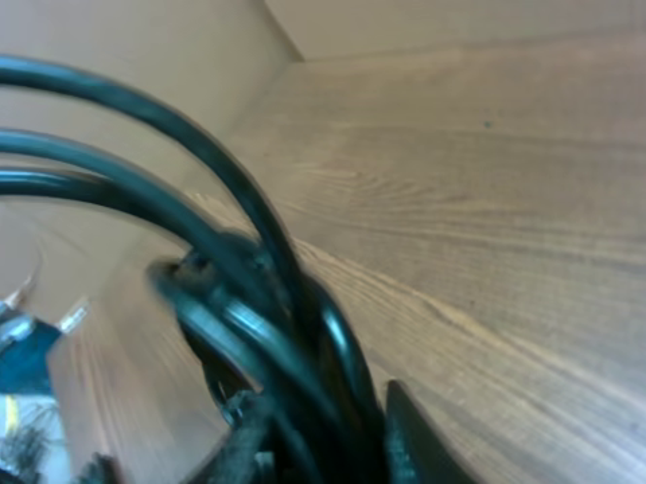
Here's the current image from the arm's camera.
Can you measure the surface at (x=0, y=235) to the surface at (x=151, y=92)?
37.1 cm.
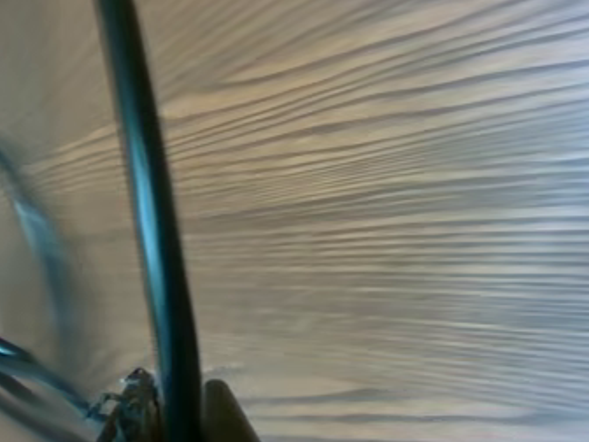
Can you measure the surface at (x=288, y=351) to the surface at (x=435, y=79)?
15.7 cm.
